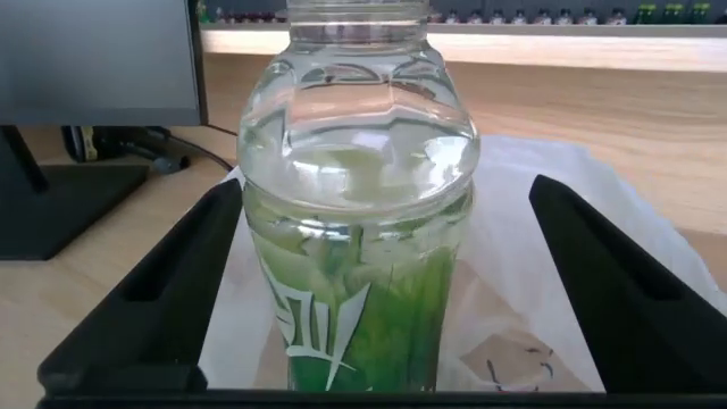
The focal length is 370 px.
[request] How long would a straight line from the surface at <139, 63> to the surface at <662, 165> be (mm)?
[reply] 499 mm
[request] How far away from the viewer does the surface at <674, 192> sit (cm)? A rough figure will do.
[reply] 37 cm
